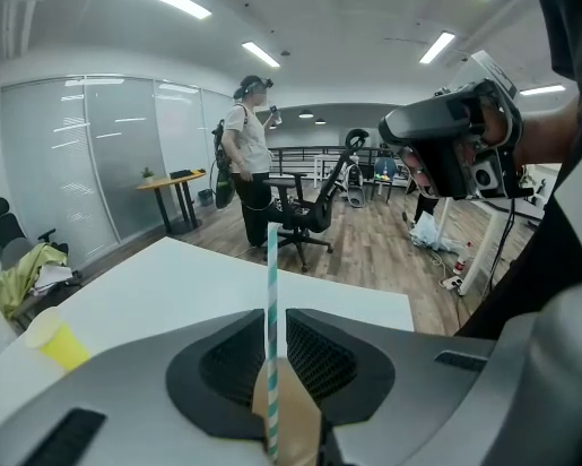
The surface at 296,255 sits 164 centimeters from the camera.
Depth-wise, of the surface at 289,285 and the surface at 255,206, the nearer is the surface at 289,285.
The surface at 255,206 lies at a distance from the surface at 147,333 of about 127 centimeters.
Seen from the camera, the surface at 161,120 lies at a depth of 180 centimeters.
The range from the camera to the surface at 206,148 is 274 centimeters.
The surface at 413,268 is at a depth of 144 centimeters.
Along the camera's viewing axis, the surface at 147,333 is 18 centimeters out.
